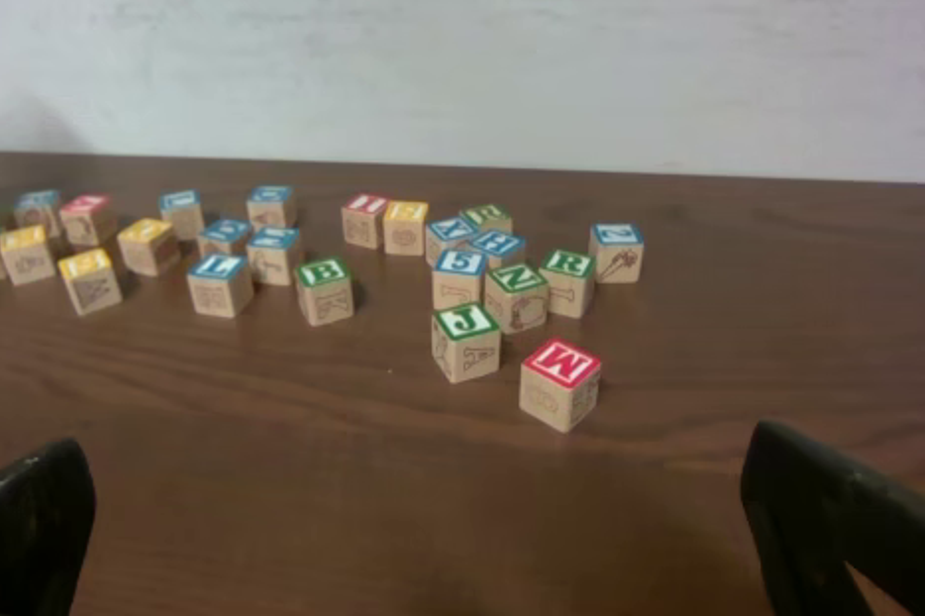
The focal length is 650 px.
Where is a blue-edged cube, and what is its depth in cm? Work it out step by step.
Position in the image: (218, 278)
Edge pixels: (191, 286), (252, 286)
Size in pixels = 252 − 191 = 61 px
Physical size ≈ 3.9 cm
Depth = focal length × physical size / size in pixels = 650 × 3.9 / 61 = 41.6 cm
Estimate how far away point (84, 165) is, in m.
0.678
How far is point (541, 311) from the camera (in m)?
0.397
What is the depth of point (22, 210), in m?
0.517
